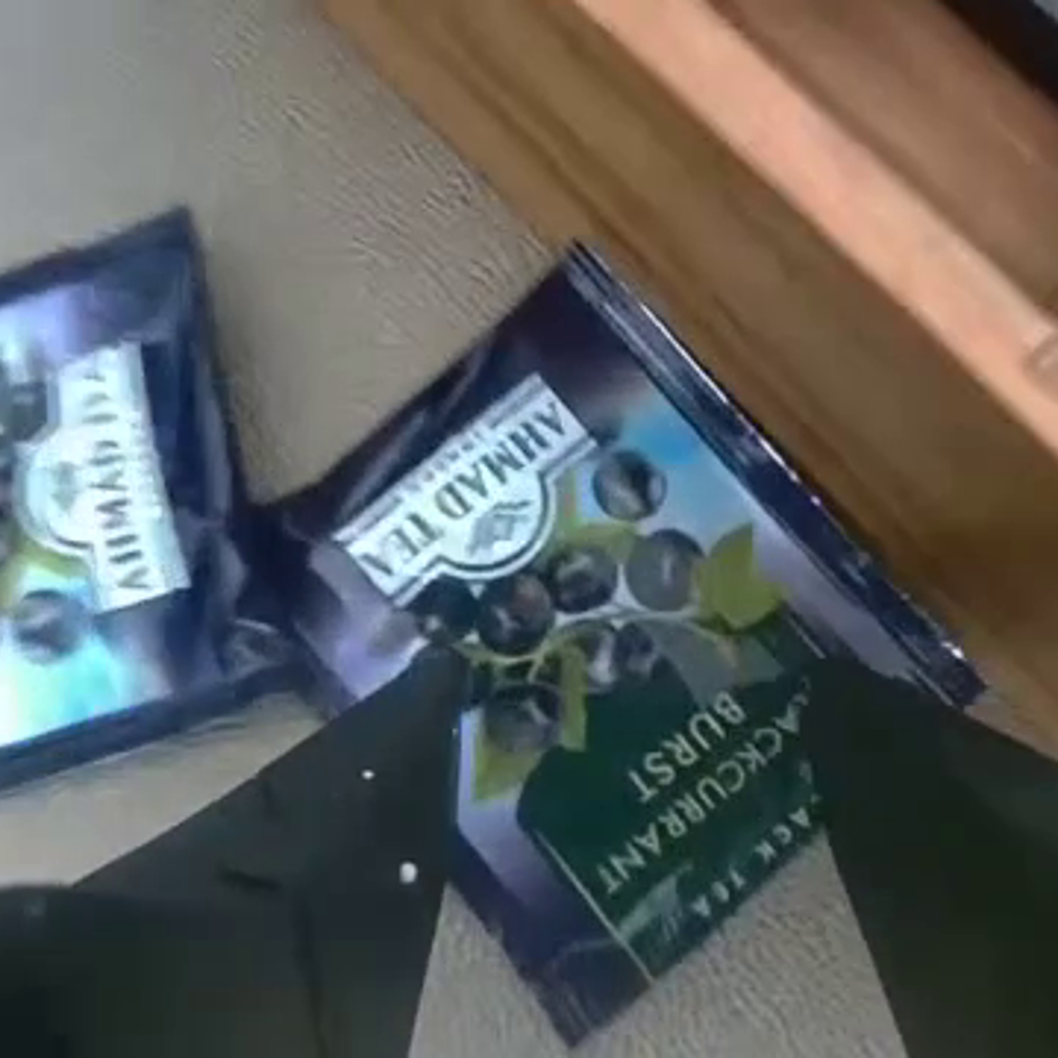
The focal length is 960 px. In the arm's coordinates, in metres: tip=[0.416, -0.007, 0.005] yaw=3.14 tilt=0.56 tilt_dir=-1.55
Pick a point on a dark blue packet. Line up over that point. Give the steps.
Dark blue packet: pixel (621, 692)
Spot straight below the gripper: (650, 695)
Error right in the picture ≈ -0.003 m
Error up in the picture ≈ 0.001 m
Picture right, in the arm's axes = (cos(yaw), sin(yaw)) = (cos(3.14), sin(3.14)) = (-1.000, 0.002)
Picture up, in the arm's axes = (-sin(yaw), cos(yaw)) = (-0.002, -1.000)
Move = error right × picture right + error up × picture up = -0.003 × (-1.000, 0.002) + 0.001 × (-0.002, -1.000) = (0.003, -0.001) m
Target = tip + move = (0.416, -0.007) + (0.003, -0.001) = (0.419, -0.008) m
Length of the move = √(0.003² + (-0.001)²) = 0.003 m
Lined up to begin with (within 0.02 m)? 0.003 < 0.02, so yes
